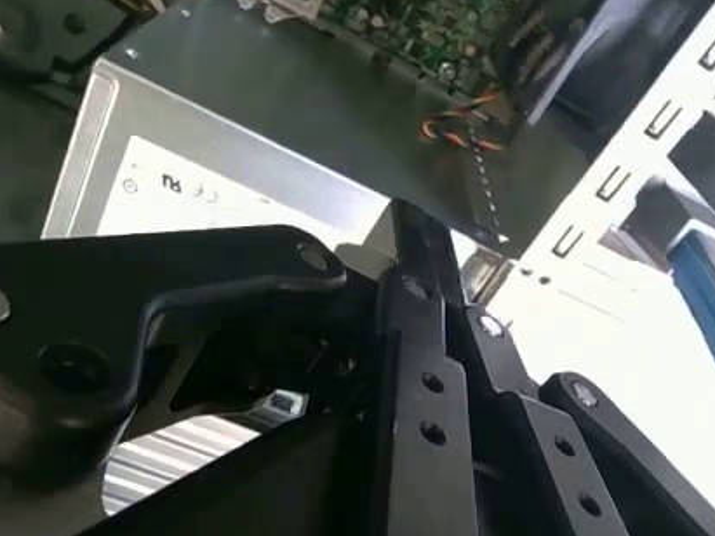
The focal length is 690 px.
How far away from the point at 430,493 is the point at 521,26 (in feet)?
0.736

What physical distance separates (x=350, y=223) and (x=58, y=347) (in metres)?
0.156

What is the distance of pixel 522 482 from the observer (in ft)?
0.282

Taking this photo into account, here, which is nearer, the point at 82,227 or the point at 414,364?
the point at 414,364

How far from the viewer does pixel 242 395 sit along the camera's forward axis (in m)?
0.105

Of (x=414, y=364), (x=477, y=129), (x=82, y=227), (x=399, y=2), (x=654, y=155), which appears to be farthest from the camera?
(x=399, y=2)

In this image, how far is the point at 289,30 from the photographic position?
31.2 cm

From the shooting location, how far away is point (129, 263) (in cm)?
9.0

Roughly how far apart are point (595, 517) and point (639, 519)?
2.3 centimetres

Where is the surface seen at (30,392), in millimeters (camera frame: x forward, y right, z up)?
(66, -31, -12)

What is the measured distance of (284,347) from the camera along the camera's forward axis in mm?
109

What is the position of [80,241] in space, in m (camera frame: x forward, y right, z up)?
(0.089, -0.035, 0.003)

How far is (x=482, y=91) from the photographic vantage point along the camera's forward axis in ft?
1.099

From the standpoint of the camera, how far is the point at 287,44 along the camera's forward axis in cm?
29.4

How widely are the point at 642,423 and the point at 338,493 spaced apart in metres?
0.454

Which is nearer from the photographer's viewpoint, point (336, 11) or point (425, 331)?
point (425, 331)

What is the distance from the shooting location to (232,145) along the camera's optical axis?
0.212 metres

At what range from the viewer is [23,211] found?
0.267 meters

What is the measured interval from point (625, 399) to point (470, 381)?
0.397m

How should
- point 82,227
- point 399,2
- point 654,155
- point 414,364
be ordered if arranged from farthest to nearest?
point 399,2, point 82,227, point 654,155, point 414,364

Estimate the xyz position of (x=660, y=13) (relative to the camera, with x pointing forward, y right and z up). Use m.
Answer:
(0.185, 0.084, 0.071)

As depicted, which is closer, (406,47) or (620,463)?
(620,463)

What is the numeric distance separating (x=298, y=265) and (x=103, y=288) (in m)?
0.033
